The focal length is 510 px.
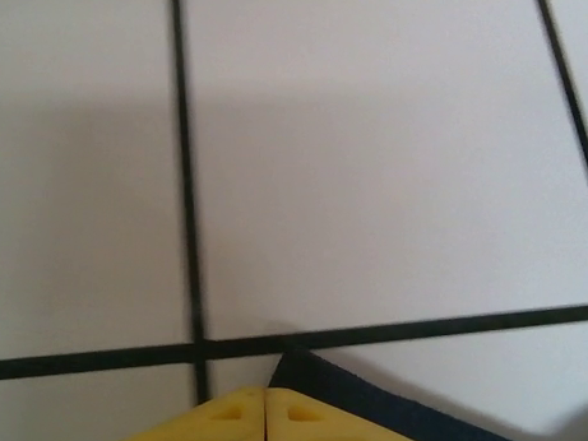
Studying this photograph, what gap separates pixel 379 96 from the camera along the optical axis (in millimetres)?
126

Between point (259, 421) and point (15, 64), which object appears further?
point (15, 64)

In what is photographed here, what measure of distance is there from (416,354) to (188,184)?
0.202 ft

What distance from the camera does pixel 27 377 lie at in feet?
0.308

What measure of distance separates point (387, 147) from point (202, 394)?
70mm

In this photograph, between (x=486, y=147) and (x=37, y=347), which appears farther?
(x=486, y=147)

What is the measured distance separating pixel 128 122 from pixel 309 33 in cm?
5.1

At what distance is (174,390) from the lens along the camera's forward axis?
9.8cm

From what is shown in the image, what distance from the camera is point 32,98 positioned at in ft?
0.362

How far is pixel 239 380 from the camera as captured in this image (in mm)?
101

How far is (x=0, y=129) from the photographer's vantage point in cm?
10.7

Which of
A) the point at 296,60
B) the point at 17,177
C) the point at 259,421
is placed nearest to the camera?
the point at 259,421

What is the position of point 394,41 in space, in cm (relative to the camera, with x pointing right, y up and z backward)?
(2.5, 4.6, -13.2)

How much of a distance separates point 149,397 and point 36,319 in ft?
0.091

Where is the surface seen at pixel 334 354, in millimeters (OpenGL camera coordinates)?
(8, -28, -106)

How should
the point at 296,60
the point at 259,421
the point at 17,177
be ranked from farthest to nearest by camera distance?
1. the point at 296,60
2. the point at 17,177
3. the point at 259,421

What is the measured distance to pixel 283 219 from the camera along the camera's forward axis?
0.112 m

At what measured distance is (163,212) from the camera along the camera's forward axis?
0.108 metres

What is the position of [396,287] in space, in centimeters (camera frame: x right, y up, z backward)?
(2.2, -1.5, -11.2)

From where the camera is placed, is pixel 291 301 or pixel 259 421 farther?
pixel 291 301

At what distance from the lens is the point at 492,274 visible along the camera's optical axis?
0.117m

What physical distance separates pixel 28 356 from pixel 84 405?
15 millimetres

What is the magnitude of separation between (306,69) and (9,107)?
0.070m
